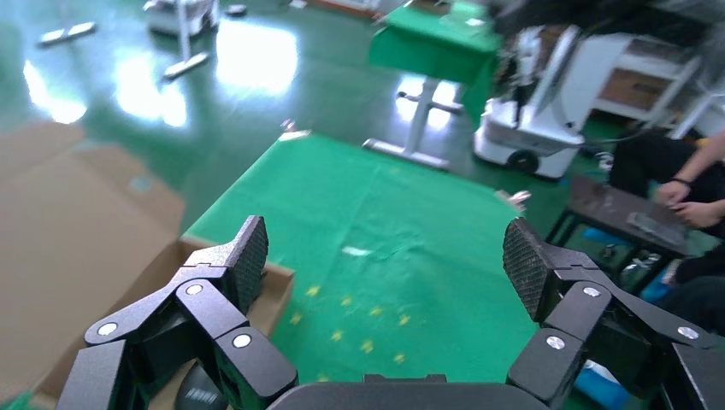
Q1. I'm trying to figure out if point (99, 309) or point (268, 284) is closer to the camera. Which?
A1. point (99, 309)

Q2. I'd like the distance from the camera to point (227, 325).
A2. 3.5 inches

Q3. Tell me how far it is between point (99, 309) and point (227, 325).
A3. 16.7 inches

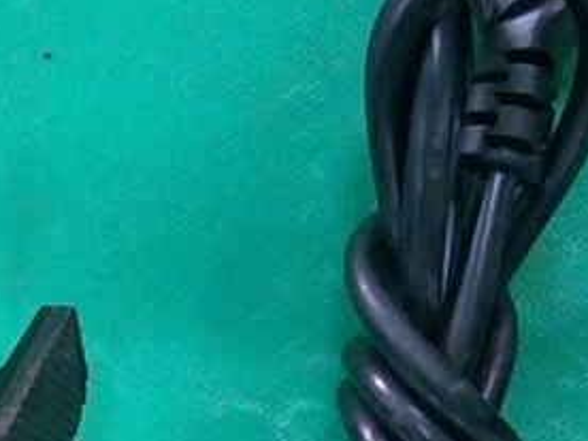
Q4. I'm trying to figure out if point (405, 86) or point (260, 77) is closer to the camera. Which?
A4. point (405, 86)

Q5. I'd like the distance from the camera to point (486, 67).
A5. 5.3 inches

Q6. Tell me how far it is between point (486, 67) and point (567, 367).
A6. 2.5 inches

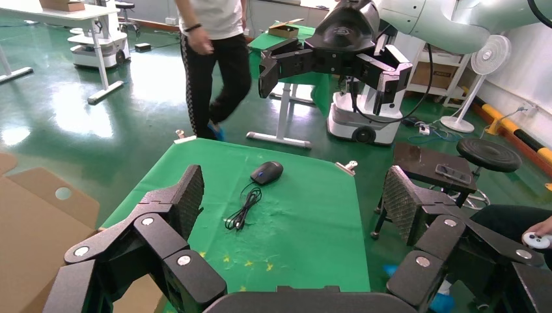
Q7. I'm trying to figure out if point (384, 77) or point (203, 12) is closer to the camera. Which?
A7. point (384, 77)

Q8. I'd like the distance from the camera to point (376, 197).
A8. 79.2 inches

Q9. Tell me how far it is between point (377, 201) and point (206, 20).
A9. 61.7 inches

